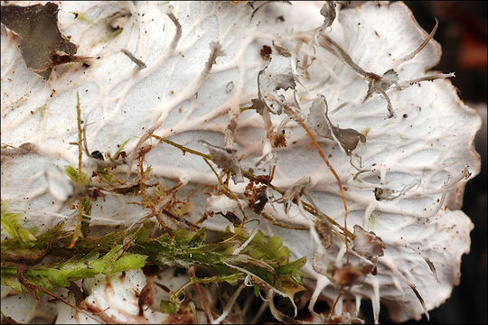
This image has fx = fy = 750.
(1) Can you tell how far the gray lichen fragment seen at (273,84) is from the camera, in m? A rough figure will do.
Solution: Looks like 0.07 m.
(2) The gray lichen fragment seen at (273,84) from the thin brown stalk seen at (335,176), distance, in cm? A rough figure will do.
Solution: Roughly 1 cm.
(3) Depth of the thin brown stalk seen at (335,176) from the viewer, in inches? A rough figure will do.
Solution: Maybe 3 in.
